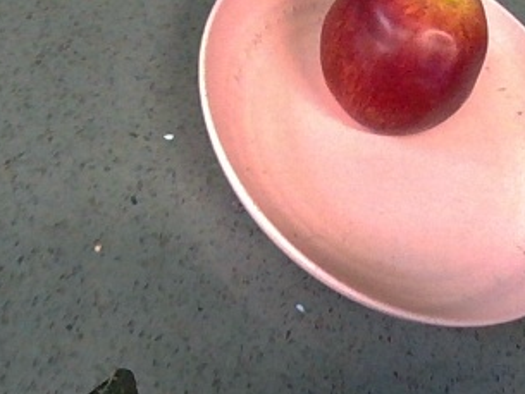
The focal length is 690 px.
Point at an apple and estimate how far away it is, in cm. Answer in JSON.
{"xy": [405, 43], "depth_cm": 30.5}
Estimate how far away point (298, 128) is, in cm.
33.2
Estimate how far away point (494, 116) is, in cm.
39.3
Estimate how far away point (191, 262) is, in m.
0.281
